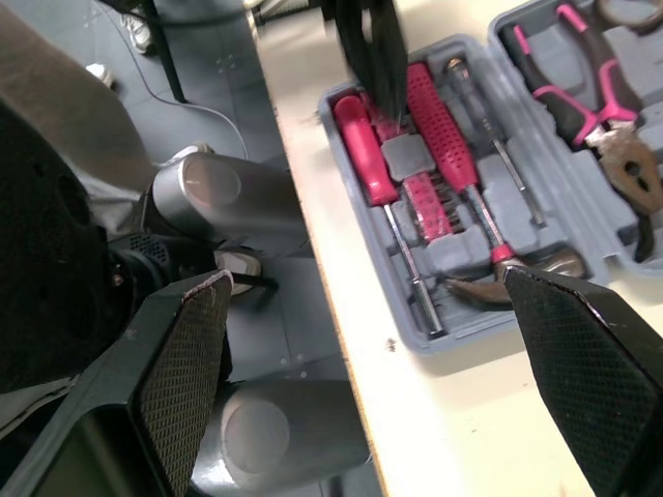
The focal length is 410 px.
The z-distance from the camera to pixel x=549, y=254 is 23.5 centimeters.
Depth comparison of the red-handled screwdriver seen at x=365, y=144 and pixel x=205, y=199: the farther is pixel x=205, y=199.
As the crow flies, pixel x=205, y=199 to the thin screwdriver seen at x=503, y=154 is 27.0 centimeters.
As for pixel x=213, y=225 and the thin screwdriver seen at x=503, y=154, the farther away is pixel x=213, y=225.
